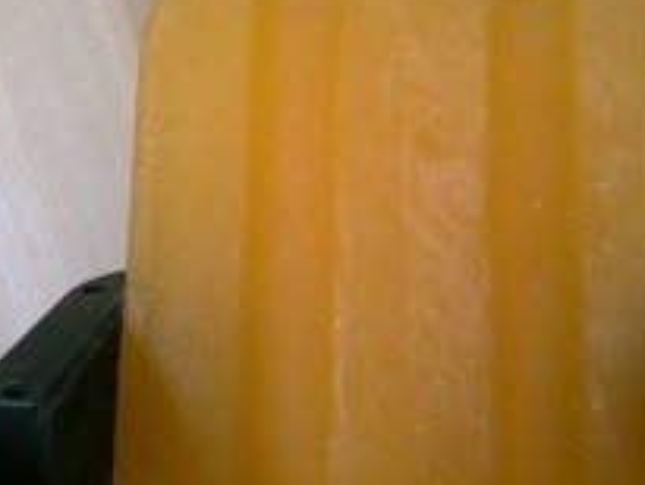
The depth at the orange block located at <410, 319> is 2.9 in.
The camera is separated from point <567, 341> by 2.9 in.
Looking through the camera, point <350, 483> is about 2.8 in away.
Seen from the camera, point <495, 426> lies at a depth of 2.9 in.
As the crow flies, point <435, 322> to point <495, 426> is 0.5 in.
The distance between the camera and point <435, 313> comes out to 2.9 in.
Between point <482, 92> and the orange block located at <410, 319>, the distance is 1.1 in.
Measured point to point, point <350, 483> and point <413, 426> are 0.4 in apart.
